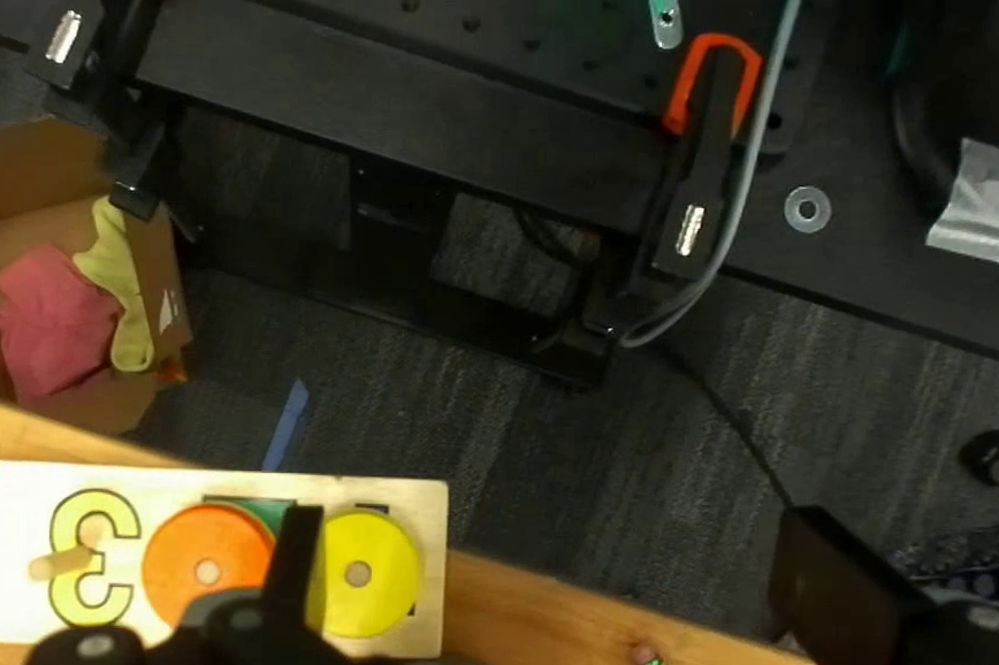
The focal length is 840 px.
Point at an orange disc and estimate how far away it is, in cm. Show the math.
Location: (208, 550)
Endpoints: (144, 584), (266, 527)
Apparent size = √((266 - 144)² + (584 - 527)²) = 135 px
True size ≈ 3.7 cm
Depth = focal length × true size / apparent size = 840 × 3.7 / 135 = 23.0 cm
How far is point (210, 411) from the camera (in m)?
1.196
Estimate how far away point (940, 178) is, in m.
0.347
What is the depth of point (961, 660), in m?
0.102
